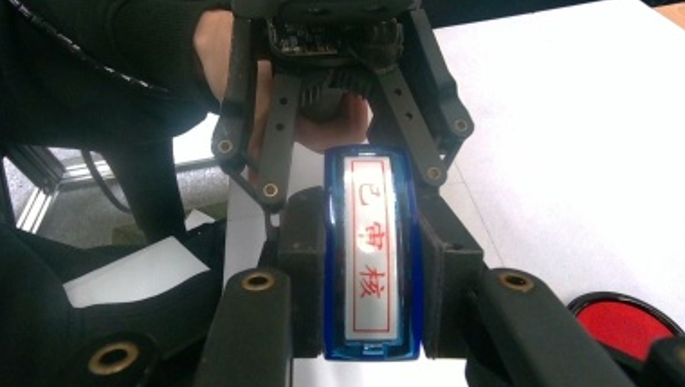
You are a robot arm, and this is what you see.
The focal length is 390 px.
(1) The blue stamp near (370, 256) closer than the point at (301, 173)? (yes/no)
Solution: Yes.
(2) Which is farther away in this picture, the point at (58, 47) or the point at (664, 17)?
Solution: The point at (664, 17).
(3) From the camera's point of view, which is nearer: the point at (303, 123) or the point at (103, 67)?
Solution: The point at (303, 123).
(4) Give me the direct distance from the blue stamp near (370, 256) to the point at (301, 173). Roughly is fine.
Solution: Approximately 0.27 meters.
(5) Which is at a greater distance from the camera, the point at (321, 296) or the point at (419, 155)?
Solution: The point at (419, 155).
